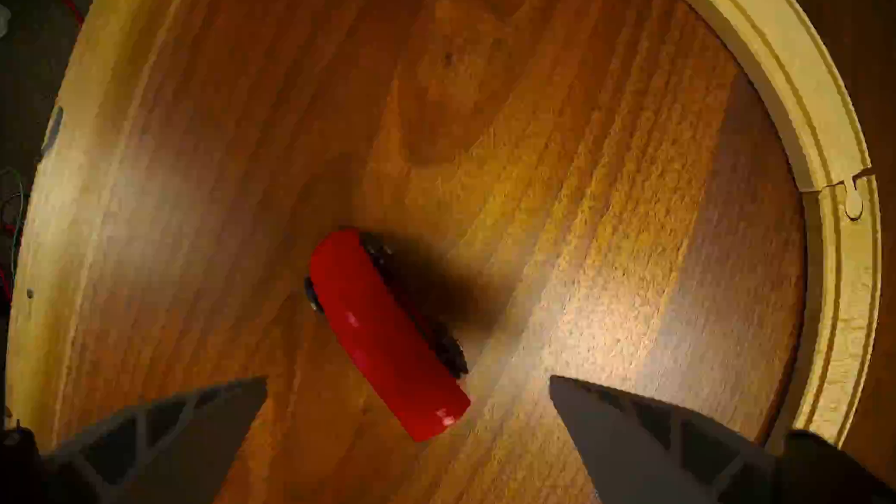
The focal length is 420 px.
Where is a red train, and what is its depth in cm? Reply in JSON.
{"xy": [388, 333], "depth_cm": 12.4}
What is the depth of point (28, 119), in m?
0.876
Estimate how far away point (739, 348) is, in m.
0.157
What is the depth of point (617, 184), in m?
0.153
